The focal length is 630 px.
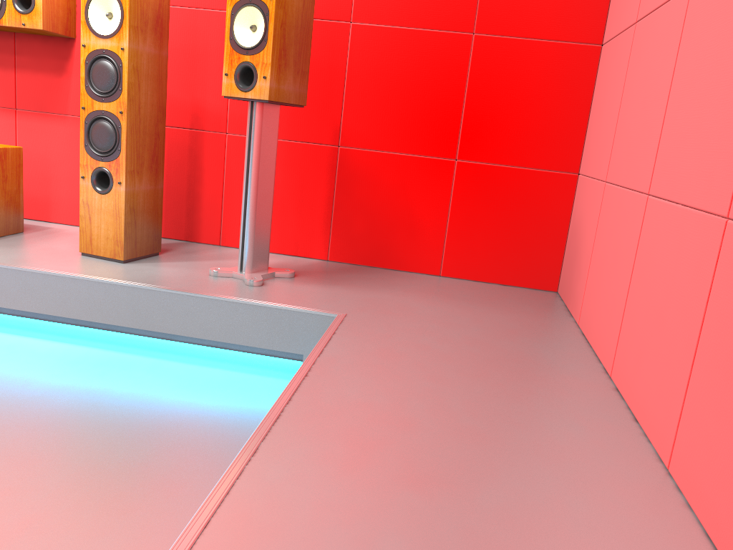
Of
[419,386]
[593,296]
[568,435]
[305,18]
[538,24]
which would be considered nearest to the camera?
[568,435]

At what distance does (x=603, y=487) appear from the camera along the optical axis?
1.16 m

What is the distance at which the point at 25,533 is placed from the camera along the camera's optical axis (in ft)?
4.07

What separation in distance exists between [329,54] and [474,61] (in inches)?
23.4

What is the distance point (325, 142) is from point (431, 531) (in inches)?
78.7

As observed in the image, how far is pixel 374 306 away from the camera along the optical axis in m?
2.17

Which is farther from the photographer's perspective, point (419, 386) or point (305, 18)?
point (305, 18)

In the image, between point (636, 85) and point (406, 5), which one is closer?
point (636, 85)

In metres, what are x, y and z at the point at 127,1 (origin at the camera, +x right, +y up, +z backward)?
(-0.82, 0.93, -2.17)

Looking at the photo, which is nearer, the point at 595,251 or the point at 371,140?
the point at 595,251

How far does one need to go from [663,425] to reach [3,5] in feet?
9.16

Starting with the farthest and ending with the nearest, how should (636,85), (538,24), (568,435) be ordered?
(538,24)
(636,85)
(568,435)

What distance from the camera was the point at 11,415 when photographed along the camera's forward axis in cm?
168

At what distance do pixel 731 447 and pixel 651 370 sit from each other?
425 millimetres

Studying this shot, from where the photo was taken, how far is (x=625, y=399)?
1.57m

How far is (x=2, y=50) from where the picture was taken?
2835 mm

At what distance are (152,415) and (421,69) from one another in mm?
1689

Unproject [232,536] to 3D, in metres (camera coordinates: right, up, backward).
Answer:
(-0.19, -0.37, -0.91)

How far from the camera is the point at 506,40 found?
8.26 ft

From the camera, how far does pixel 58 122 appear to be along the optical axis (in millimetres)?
2867

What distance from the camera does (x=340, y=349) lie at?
1722 mm

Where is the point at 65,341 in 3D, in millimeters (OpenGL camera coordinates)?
(-1054, -234, -2223)

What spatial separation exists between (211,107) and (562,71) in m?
1.47
